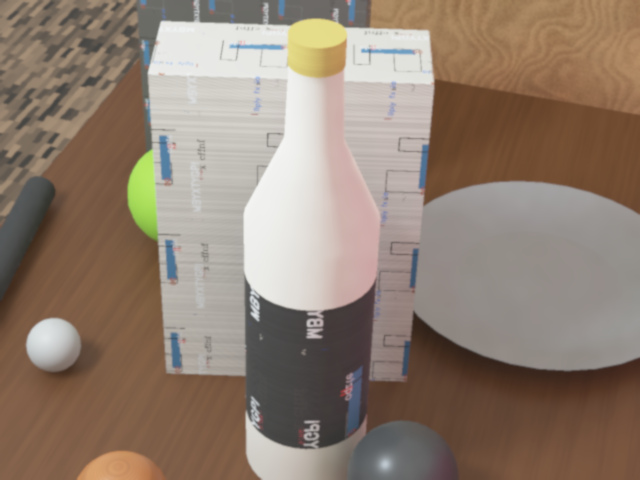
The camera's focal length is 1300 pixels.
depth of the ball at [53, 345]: 34 inches
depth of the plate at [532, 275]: 39 inches
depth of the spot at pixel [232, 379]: 35 inches
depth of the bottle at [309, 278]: 28 inches
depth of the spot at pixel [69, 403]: 34 inches
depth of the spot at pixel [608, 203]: 41 inches
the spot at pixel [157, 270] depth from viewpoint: 38 inches
